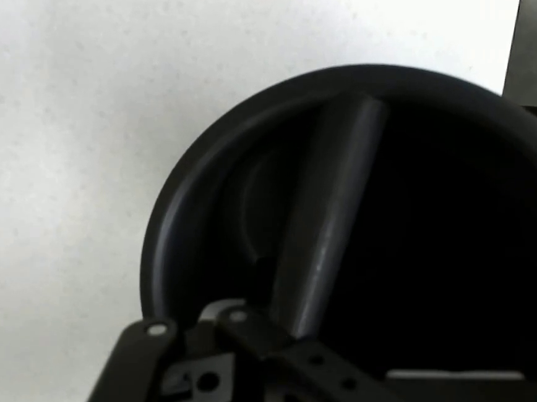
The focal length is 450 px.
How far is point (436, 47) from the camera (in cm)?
29.2
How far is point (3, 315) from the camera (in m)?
0.320
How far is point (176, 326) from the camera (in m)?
0.109
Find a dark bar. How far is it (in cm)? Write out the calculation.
Location: (330, 216)
Endpoints: (294, 205), (353, 223)
Apparent size = sqrt((353 - 294)**2 + (223 - 205)**2) = 62 px
True size ~ 2.2 cm
Distance = focal length * true size / apparent size = 450 * 2.2 / 62 = 16.0 cm
